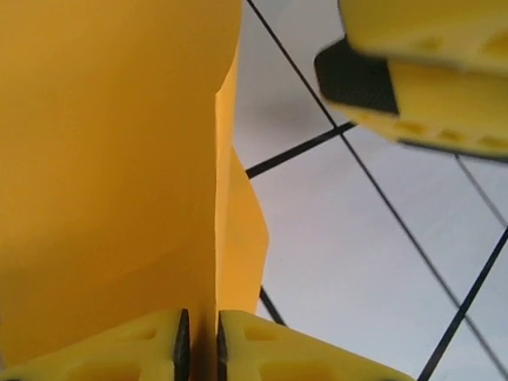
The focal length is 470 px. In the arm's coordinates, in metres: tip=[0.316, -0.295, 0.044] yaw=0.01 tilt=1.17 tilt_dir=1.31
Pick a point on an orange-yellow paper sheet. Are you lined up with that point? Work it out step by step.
Orange-yellow paper sheet: at (118, 211)
Where the gripper would land if lowered straight down: (124, 365)
Error right in the image ~ -0.009 m
Error up in the image ~ 0.040 m
Image right, in the arm's axes = (cos(yaw), sin(yaw)) = (cos(0.01), sin(0.01)) = (1.000, 0.010)
Image up, in the arm's axes = (-sin(yaw), cos(yaw)) = (-0.010, 1.000)
Move = error right * image right + error up * image up = -0.009 * (1.000, 0.010) + 0.040 * (-0.010, 1.000) = (-0.009, 0.040) m
New position = tip + move = (0.316, -0.295) + (-0.009, 0.040) = (0.307, -0.255) m
Distance to move = sqrt((-0.009)**2 + 0.040**2) = 0.041 m
Lined up (within 0.02 m)? 0.041 >= 0.02, so no
